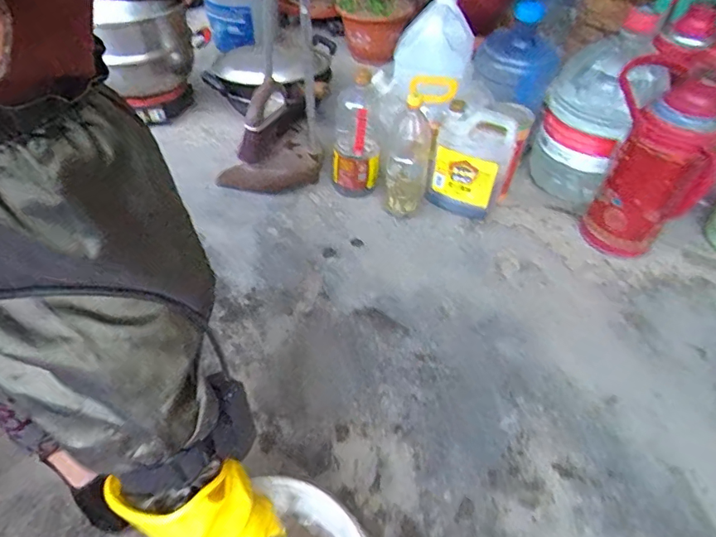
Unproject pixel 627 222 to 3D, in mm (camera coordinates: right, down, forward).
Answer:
(565, -96, 986)

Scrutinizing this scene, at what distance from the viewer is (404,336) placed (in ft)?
2.791

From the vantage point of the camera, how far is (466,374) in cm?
80.7

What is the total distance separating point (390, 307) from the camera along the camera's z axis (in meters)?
0.886

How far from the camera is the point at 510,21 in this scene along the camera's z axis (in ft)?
3.753

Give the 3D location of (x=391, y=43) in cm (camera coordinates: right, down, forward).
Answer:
(10.6, -71.2, 149.0)

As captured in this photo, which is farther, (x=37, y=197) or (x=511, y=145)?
(x=511, y=145)

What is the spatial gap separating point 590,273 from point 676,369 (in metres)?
0.231

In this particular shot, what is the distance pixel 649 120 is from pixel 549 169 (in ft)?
0.868

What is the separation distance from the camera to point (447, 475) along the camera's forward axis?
687mm

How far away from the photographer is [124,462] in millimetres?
304

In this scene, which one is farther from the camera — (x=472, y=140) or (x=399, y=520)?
(x=472, y=140)

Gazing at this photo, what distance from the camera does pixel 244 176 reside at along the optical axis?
112.4 cm

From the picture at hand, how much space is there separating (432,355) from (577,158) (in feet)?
1.966

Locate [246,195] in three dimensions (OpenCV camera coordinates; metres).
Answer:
(-0.265, -0.173, 1.121)

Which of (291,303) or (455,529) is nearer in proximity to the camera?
(455,529)

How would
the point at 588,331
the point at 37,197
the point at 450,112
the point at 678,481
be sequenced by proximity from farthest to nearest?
the point at 450,112 → the point at 588,331 → the point at 678,481 → the point at 37,197

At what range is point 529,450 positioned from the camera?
2.363 ft

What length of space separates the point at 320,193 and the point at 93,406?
868 millimetres

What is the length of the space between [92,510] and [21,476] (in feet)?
0.424

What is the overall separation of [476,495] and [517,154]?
2.182 feet

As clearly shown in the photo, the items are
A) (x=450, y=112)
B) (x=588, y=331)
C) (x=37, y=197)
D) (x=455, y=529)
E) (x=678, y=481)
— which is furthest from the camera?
(x=450, y=112)

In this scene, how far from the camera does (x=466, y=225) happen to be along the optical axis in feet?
3.432
